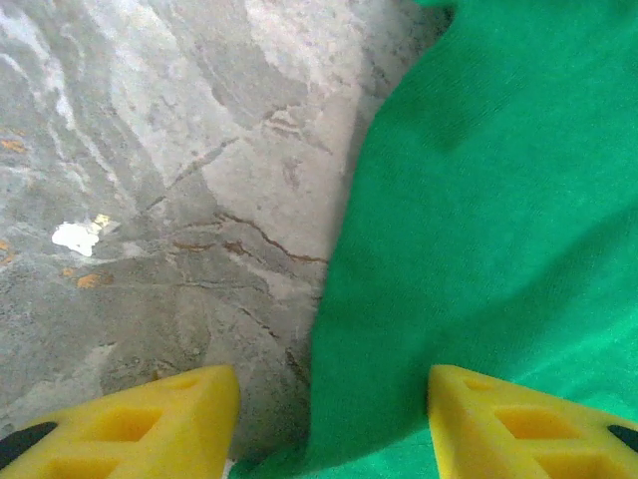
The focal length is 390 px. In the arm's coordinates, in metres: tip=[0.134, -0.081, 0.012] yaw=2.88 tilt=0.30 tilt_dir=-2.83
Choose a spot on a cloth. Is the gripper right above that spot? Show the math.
Cloth: pixel (483, 258)
Where the gripper would land: (329, 387)
Offset right in the picture ~ 0.039 m
Offset up in the picture ~ 0.028 m
Picture right, in the arm's axes = (cos(yaw), sin(yaw)) = (cos(2.88), sin(2.88)) = (-0.966, 0.259)
Picture up, in the arm's axes = (-sin(yaw), cos(yaw)) = (-0.259, -0.966)
Move = offset right * picture right + offset up * picture up = 0.039 * (-0.966, 0.259) + 0.028 * (-0.259, -0.966) = (-0.045, -0.017) m
Goal = tip + move = (0.134, -0.081) + (-0.045, -0.017) = (0.089, -0.098) m
Distance to move = sqrt((-0.045)**2 + (-0.017)**2) = 0.048 m
Lined up (within 0.02 m)? 0.048 >= 0.02, so no
